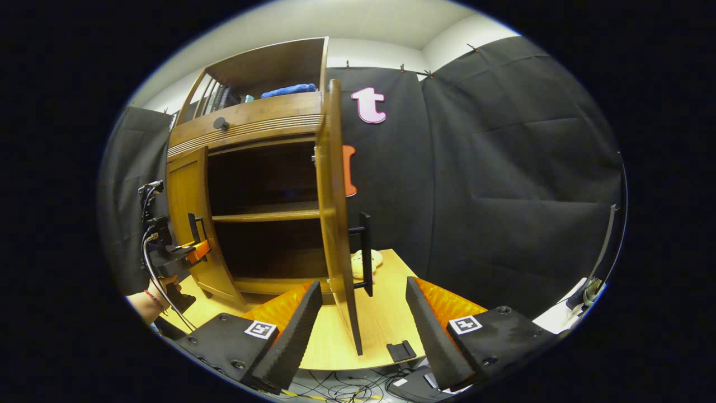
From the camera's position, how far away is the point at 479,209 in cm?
77.9

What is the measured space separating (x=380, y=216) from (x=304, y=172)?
21.27 inches

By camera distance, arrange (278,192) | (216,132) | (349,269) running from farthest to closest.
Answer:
(278,192), (216,132), (349,269)

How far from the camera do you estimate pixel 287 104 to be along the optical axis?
1.285 ft

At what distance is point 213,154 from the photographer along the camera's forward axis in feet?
1.265

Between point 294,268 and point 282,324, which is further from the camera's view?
point 294,268

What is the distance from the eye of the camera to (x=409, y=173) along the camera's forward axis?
103.9cm

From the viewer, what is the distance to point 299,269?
0.695 meters

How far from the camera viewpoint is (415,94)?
3.094ft

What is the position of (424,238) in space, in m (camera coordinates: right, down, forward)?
(0.434, 0.246, 1.101)

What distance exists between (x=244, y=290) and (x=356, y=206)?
78.1cm

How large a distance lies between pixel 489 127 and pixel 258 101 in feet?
3.241

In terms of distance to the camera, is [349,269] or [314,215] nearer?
[349,269]

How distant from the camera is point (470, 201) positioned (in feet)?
2.719

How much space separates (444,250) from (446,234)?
0.394 ft

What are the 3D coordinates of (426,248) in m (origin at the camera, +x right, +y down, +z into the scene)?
(0.456, 0.328, 1.111)

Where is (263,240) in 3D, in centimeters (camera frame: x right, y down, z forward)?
(-51.8, 21.3, 85.6)

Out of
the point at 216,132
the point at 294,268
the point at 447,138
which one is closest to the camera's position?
the point at 216,132

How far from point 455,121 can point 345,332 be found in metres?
1.244

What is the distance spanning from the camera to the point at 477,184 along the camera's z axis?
2.554 feet

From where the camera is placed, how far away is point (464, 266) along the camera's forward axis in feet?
2.802

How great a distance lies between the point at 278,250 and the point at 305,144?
67.6 cm

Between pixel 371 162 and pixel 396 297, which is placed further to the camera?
pixel 371 162
